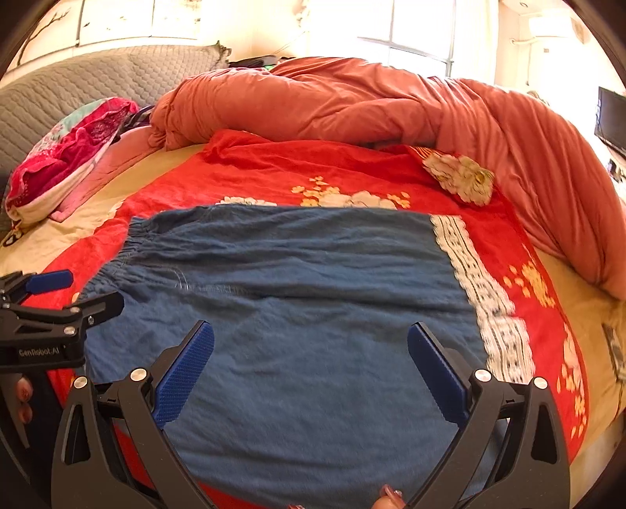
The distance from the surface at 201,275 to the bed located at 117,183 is 56.7 cm.
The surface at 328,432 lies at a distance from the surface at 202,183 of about 47.0 cm.
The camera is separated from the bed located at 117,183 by 50.5 cm.
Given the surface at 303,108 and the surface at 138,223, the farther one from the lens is the surface at 303,108.
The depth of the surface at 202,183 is 43.7 cm.
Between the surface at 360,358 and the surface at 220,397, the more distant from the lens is the surface at 360,358.
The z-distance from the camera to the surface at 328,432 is 12.9 cm.
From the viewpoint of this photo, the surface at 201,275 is 24.3 cm away.
